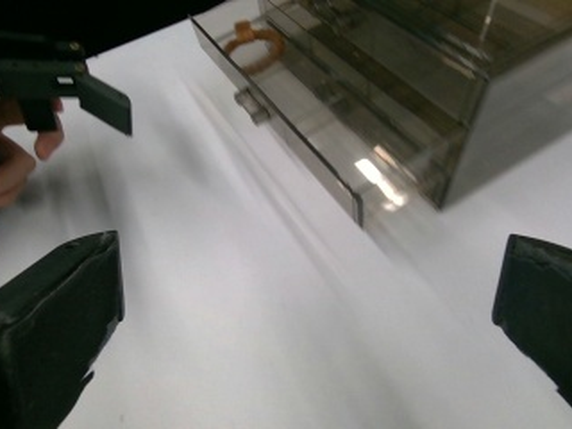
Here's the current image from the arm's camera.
The surface at (537, 297) is how far from the camera (mm)? Just the number. 80
If I'm looking through this camera, how far away is the surface at (104, 356) (mm)? Just the number. 233
From where this photo was taken, how far away is the surface at (281, 165) (mm)? Just the number. 298
